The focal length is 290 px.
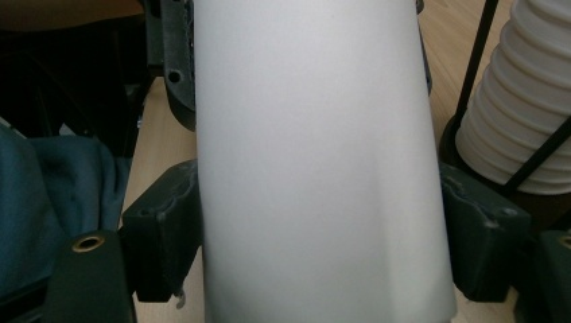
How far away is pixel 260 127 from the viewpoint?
0.067 metres

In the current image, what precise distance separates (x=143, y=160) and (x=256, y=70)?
262 millimetres

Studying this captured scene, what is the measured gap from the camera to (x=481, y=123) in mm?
196

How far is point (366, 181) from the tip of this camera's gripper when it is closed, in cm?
4.8

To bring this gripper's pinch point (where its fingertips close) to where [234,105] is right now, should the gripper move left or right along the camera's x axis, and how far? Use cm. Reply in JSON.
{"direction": "left", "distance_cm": 2.1}

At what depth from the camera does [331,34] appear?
0.218 ft

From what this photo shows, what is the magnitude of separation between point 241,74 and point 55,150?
0.320 metres

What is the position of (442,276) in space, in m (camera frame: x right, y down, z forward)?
(0.039, 0.029, 0.072)

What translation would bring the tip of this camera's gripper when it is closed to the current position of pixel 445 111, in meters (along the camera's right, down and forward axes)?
(0.142, -0.054, 0.162)

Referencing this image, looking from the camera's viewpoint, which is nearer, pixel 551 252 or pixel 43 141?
pixel 551 252

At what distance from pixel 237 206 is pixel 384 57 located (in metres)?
0.050

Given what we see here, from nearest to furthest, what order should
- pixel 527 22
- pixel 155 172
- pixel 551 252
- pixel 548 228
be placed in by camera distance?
1. pixel 551 252
2. pixel 527 22
3. pixel 548 228
4. pixel 155 172

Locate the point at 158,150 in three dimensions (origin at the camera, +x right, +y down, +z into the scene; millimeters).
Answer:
(-129, -11, 297)

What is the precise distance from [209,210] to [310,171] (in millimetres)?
30

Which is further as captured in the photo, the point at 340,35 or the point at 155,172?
the point at 155,172

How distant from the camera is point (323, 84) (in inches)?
2.58

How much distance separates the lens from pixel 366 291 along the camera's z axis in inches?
2.53

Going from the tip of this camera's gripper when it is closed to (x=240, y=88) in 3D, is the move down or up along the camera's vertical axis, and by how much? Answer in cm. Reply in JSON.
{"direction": "up", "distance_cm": 2.4}

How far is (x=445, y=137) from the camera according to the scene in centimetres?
24.1

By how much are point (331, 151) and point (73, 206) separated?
0.257 meters

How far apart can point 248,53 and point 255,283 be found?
5.3cm

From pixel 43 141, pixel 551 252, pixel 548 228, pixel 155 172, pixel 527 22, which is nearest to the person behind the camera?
pixel 551 252

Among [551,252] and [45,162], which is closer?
[551,252]

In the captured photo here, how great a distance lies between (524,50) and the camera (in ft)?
0.499

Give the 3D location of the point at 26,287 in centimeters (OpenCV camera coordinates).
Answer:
(-16.2, 7.9, 18.2)

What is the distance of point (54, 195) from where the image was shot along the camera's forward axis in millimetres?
252

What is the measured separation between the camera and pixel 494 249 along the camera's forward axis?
66 millimetres
